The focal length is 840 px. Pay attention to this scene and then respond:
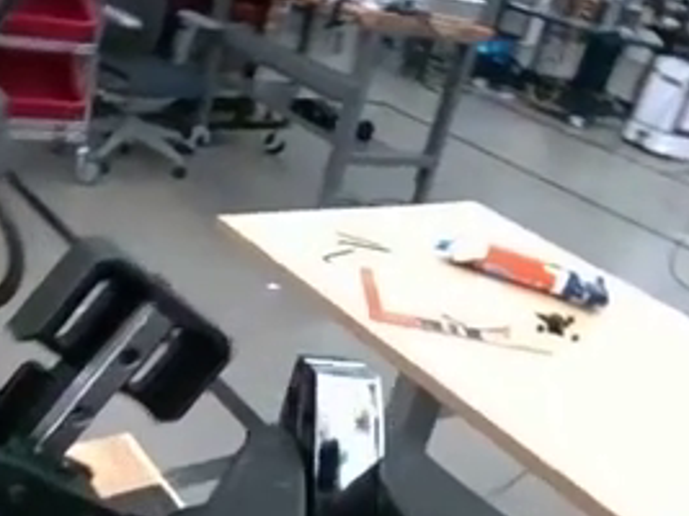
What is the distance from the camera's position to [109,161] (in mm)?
3732

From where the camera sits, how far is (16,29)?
3196mm

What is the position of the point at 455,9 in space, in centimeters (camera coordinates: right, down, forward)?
(43.0, -100.0, 349.5)

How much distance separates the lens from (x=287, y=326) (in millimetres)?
2777

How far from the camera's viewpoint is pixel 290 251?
57.46 inches

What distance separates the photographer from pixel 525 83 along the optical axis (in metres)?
5.52

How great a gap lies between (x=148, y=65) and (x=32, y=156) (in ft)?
2.19

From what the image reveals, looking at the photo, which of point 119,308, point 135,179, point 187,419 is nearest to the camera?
point 119,308

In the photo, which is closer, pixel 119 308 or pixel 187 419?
pixel 119 308

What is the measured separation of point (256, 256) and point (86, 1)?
2.29 metres

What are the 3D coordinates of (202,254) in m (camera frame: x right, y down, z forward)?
(-0.552, -0.013, 3.143)

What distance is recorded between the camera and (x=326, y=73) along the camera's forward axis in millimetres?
3477

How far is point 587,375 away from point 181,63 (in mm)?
3038

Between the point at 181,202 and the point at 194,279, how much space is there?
0.73m

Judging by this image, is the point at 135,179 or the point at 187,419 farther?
the point at 135,179

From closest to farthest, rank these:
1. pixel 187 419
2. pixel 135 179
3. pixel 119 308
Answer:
pixel 119 308 → pixel 187 419 → pixel 135 179

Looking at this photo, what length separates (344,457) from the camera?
9.4 centimetres

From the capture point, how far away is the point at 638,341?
56.95 inches

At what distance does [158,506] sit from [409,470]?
2.455ft

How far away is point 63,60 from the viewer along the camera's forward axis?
132.32 inches

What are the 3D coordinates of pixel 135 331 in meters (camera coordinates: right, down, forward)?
(-0.062, 0.022, 0.239)

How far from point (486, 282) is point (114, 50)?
265.7 cm
